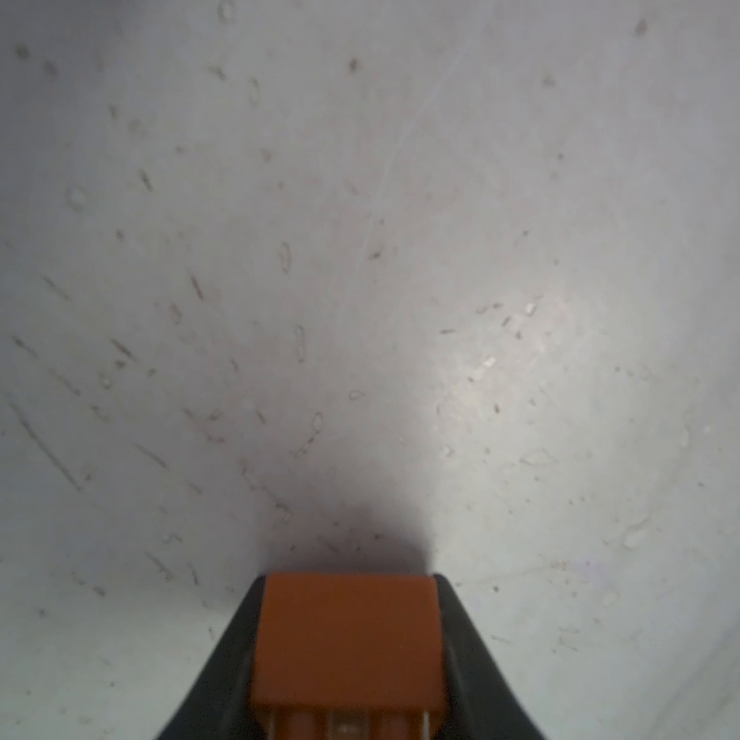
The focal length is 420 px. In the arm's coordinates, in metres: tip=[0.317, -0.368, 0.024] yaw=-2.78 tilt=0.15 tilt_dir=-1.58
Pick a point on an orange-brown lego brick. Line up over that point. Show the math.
Orange-brown lego brick: at (350, 631)
Spot straight below the gripper: (351, 588)
Gap right in the picture ≈ -0.001 m
Gap up in the picture ≈ 0.013 m (measured in the arm's xy plane; from this camera angle, the point appears below the landing spot)
Picture right, in the arm's axes = (cos(yaw), sin(yaw)) = (cos(-2.78), sin(-2.78)) = (-0.935, -0.354)
Picture up, in the arm's axes = (-sin(yaw), cos(yaw)) = (0.354, -0.935)
Move = gap right × picture right + gap up × picture up = -0.001 × (-0.935, -0.354) + 0.013 × (0.354, -0.935) = (0.006, -0.012) m
New position = tip + move = (0.317, -0.368) + (0.006, -0.012) = (0.323, -0.380) m
Distance to move = √(0.006² + (-0.012)²) = 0.013 m
Lined up to begin with (within 0.02 m)? 0.013 < 0.02, so yes
